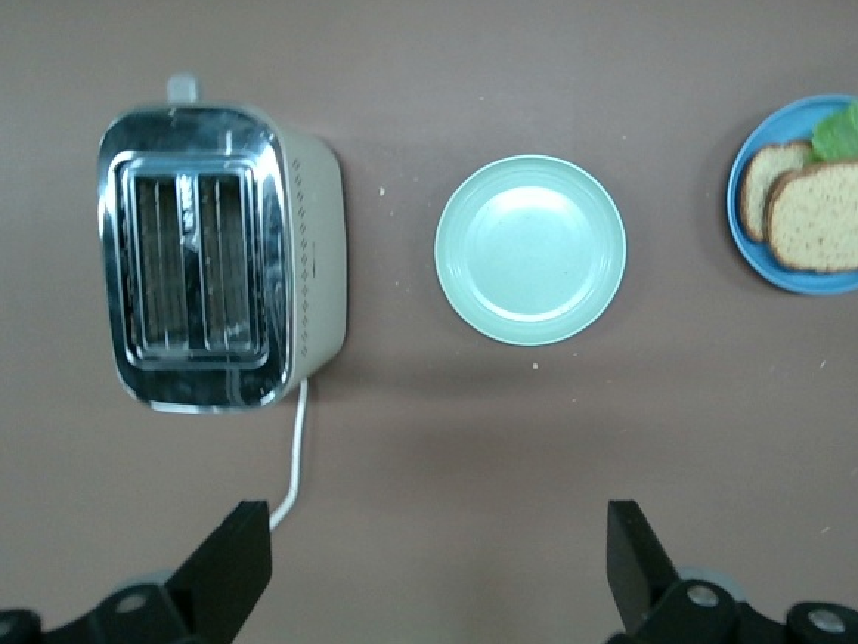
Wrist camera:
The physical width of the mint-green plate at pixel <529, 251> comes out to 20.0 cm.
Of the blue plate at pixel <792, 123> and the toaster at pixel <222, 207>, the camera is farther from the blue plate.
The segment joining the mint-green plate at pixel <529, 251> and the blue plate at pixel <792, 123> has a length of 30.0 cm.
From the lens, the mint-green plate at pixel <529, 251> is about 61.8 cm away.
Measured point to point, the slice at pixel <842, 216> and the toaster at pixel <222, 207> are 57.8 cm apart.
